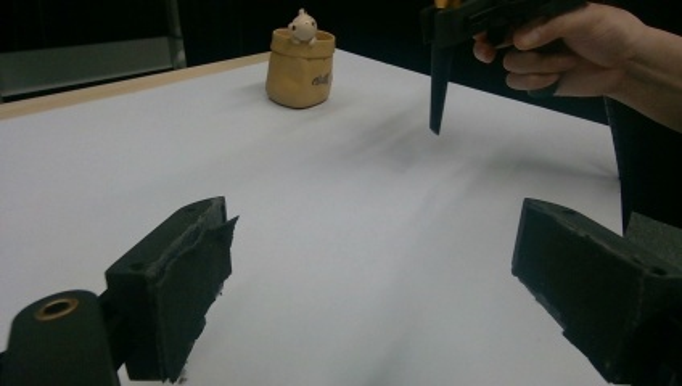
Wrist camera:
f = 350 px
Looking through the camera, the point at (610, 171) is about 39.1 cm away.
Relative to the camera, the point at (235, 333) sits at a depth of 18.0 cm.
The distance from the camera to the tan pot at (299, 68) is 39.3 cm.
